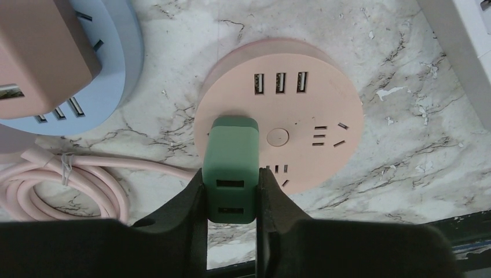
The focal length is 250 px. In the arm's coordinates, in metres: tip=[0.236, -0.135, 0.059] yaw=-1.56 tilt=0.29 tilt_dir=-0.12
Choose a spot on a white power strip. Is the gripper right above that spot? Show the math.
White power strip: pixel (459, 17)
Spot straight below the gripper: (235, 173)
Gap right in the image ≈ 0.113 m
Gap up in the image ≈ 0.081 m
Image right, in the arm's axes = (cos(yaw), sin(yaw)) = (cos(-1.56), sin(-1.56)) = (0.011, -1.000)
Image up, in the arm's axes = (-sin(yaw), cos(yaw)) = (1.000, 0.011)
Move = gap right × image right + gap up × image up = 0.113 × (0.011, -1.000) + 0.081 × (1.000, 0.011) = (0.082, -0.112) m
Goal = tip + move = (0.236, -0.135) + (0.082, -0.112) = (0.318, -0.247) m
Distance to move = √(0.082² + (-0.112)²) = 0.139 m
Lined up (within 0.02 m)? 0.139 ≥ 0.02, so no
